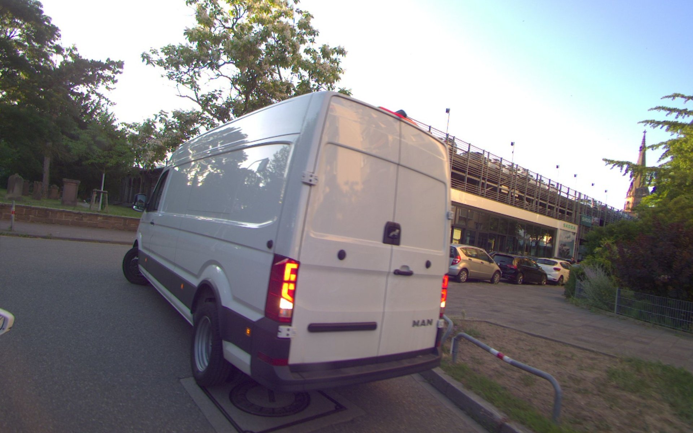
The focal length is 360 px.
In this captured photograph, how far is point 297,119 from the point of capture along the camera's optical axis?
2721 millimetres

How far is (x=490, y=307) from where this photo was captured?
9089 mm

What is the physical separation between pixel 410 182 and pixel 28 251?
9204 mm

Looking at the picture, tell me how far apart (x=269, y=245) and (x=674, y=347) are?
7.94m

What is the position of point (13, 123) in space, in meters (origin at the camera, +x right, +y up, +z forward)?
(-22.23, 6.57, 23.66)

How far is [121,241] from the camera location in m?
12.9

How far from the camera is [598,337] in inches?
264

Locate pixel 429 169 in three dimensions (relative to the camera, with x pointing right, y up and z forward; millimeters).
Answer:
(748, 506, 3269)

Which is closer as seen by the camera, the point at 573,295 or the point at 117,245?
the point at 117,245

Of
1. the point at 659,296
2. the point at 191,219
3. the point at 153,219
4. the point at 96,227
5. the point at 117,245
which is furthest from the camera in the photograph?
the point at 96,227

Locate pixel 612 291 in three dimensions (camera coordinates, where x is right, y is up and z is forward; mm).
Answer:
(7324, -1747, 9870)

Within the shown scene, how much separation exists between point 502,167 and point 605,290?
88.6 ft

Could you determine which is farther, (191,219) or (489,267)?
(489,267)

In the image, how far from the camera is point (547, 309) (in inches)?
372

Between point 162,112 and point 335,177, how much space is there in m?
16.6

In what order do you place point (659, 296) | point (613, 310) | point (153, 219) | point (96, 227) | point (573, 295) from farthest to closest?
1. point (96, 227)
2. point (573, 295)
3. point (613, 310)
4. point (659, 296)
5. point (153, 219)

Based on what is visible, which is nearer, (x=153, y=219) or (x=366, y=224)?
(x=366, y=224)

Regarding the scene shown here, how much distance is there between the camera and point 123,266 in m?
8.02

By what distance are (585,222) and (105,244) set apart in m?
51.7

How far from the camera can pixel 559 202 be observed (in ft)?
136

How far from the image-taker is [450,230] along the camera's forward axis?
138 inches

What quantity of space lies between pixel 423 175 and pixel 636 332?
7411mm

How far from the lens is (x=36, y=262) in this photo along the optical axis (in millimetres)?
7048
